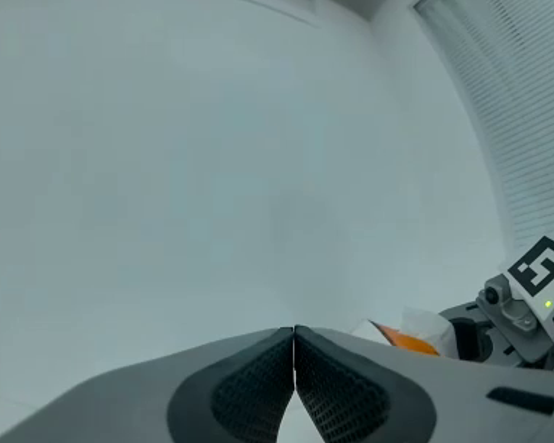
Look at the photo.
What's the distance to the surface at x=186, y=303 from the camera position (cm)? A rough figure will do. Roughly 36 centimeters from the viewpoint.
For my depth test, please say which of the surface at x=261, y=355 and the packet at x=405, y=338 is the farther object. That would be the packet at x=405, y=338.
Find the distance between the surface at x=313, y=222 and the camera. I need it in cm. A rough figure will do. 48 centimeters or so.
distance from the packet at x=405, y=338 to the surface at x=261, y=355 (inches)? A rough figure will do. I get 5 inches.
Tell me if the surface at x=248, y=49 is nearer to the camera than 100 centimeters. Yes
